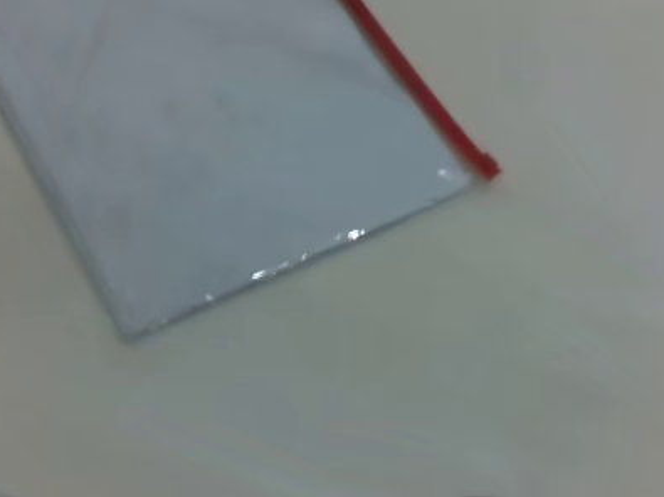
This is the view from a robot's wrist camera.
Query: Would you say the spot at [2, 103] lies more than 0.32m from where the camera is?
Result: yes
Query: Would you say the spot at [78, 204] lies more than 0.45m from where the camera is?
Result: yes
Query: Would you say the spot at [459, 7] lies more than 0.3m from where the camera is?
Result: yes
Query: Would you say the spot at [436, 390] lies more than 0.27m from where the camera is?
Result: yes
